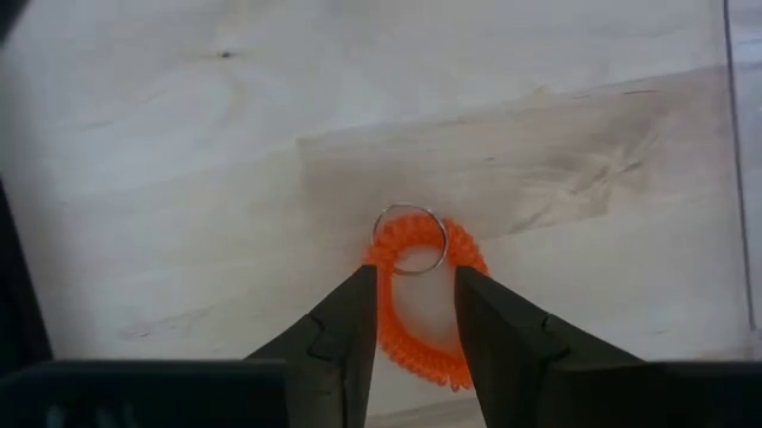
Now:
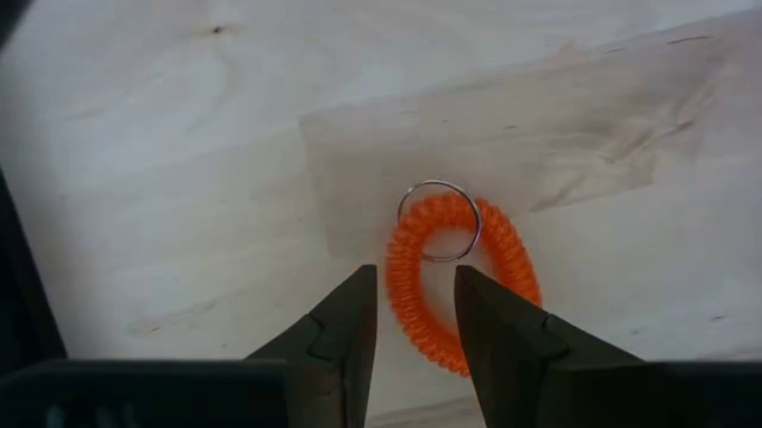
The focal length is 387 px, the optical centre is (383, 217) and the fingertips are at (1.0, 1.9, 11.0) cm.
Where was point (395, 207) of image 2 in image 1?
[371, 227]
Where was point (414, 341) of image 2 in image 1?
[385, 349]
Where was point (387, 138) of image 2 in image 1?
[373, 163]
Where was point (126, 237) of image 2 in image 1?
[122, 245]
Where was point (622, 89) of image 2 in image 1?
[584, 131]
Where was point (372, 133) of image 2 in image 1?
[360, 158]
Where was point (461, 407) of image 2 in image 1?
[438, 411]
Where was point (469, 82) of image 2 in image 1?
[451, 117]
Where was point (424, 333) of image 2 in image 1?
[394, 341]
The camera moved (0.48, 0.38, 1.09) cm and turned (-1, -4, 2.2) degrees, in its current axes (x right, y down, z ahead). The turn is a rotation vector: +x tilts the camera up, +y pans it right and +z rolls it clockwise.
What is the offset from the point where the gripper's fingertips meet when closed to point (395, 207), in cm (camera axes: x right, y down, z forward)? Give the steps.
Same point in image 1: (371, 227)
Lens distortion: small
Without the rotation = (371, 227) rotated by (1, 4, -2.2) degrees = (398, 220)
Shift in y = 220 − 207 = 13 px
Pixels from centre = 220 − 217 = 3 px
Depth = (focal length × move down − pixels from centre × move ahead) ÷ shift = (387 × 0.38 − 3 × 1.09) ÷ 13 = (147.06 − 3.27) ÷ 13 = 143.79 ÷ 13 = 11.1 cm
Right of the camera = (x − centre x) × depth ÷ focal length = (395 − 383) × 11.1 ÷ 387 = 0.3 cm
Down from the camera = (y − centre y) × depth ÷ focal length = (207 − 217) × 11.1 ÷ 387 = -0.3 cm
From the fingertips = (right, down, depth) − fingertips = (0.3, -0.3, 11.1) − (1.0, 1.9, 11.0) = (-0.7, -2.2, 0.1) cm
If I closed now, would that point be between the fingertips? no
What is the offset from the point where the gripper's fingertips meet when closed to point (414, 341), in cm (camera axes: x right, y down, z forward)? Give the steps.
Same point in image 1: (385, 349)
Lens distortion: small
Without the rotation = (385, 349) rotated by (1, 4, -2.2) degrees = (417, 341)
Shift in x = 417 − 414 = 3 px, too small to triangulate
Depth ≈ 11.9 cm
Right of the camera = (x − centre x) × depth ÷ focal length = (414 − 383) × 11.9 ÷ 387 = 1.0 cm
Down from the camera = (y − centre y) × depth ÷ focal length = (341 − 217) × 11.9 ÷ 387 = 3.8 cm
From the fingertips = (right, down, depth) − fingertips = (1.0, 3.8, 11.9) − (1.0, 1.9, 11.0) = (0.0, 1.9, 0.9) cm
If I closed now, would that point be between the fingertips? no
